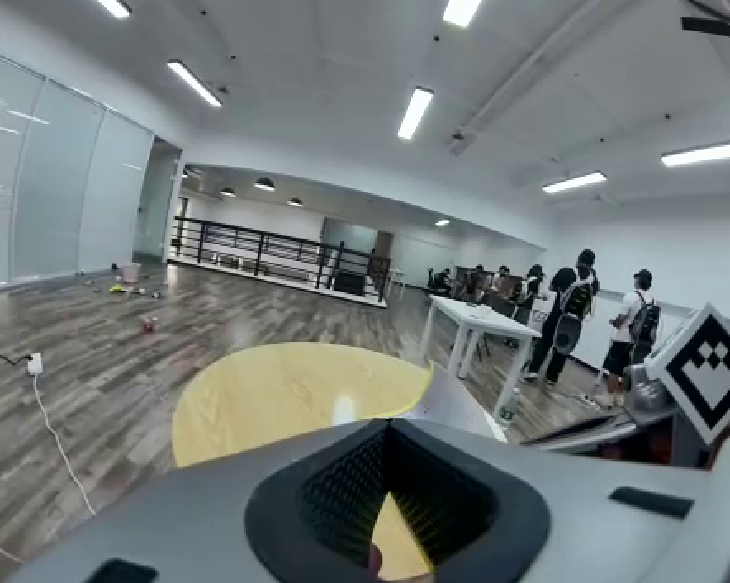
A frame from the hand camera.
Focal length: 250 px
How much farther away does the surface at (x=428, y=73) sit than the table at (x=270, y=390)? about 2.30 metres
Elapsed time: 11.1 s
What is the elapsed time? 11.1 s
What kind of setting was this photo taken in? A large indoor room with plank flooring
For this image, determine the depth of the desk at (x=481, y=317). about 1.54 metres
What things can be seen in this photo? There is a rounded wood-coloured tabletop, a white table, people wearing backpacks, a black railing, glass panels, a white cable and ceiling lights.
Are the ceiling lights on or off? The ceiling lights are on.
